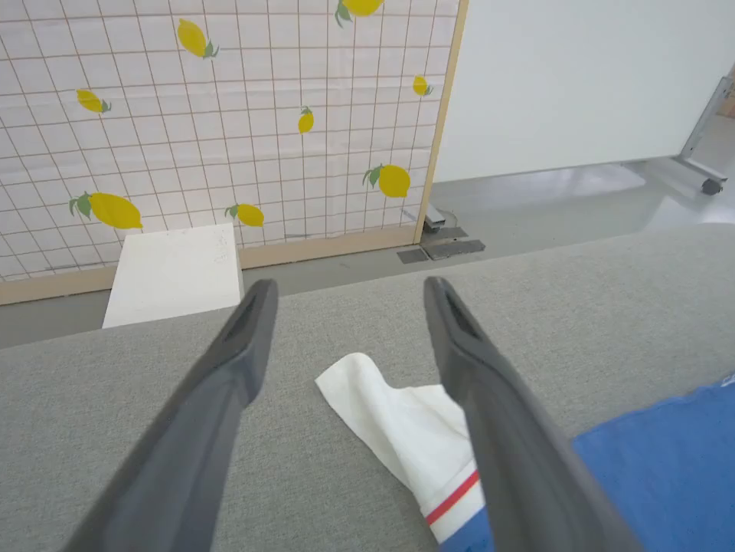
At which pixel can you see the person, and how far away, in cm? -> I'd need a view that shows the person, and this one doesn't.
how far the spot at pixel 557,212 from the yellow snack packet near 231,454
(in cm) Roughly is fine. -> This image doesn't seem to have a yellow snack packet in it.
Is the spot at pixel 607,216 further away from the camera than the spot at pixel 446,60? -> Yep.
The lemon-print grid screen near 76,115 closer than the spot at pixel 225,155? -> Yep.
